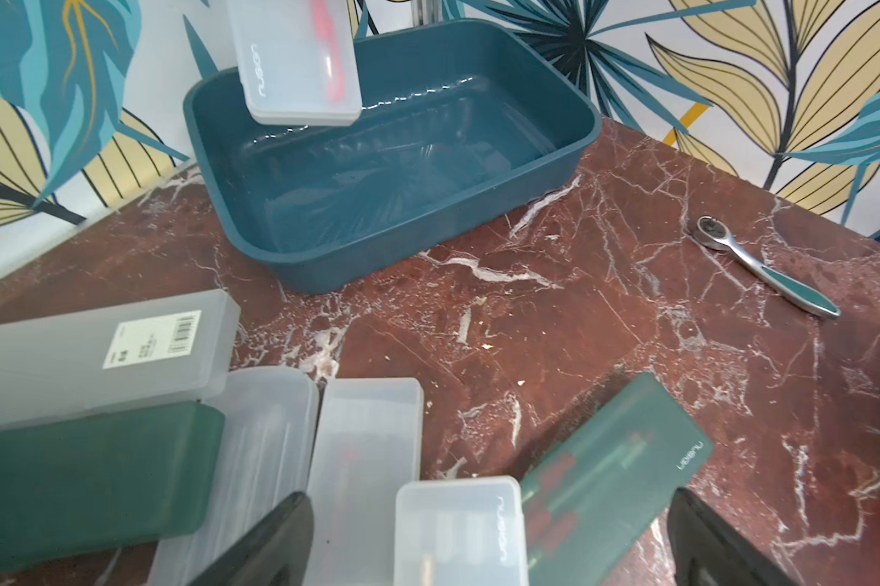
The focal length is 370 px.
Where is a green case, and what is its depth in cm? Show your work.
Position in the image: (103, 481)
Edges: (81, 418), (102, 549)
Size in pixels = √((102 − 81)² + (549 − 418)²) = 133 px
True size ≈ 7.6 cm
Depth = focal length × true size ÷ size in pixels = 370 × 7.6 ÷ 133 = 21.1 cm
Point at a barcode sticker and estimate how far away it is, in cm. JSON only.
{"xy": [162, 337], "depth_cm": 25.3}
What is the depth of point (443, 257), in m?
0.36
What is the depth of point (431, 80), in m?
0.47
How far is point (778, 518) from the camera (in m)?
0.27
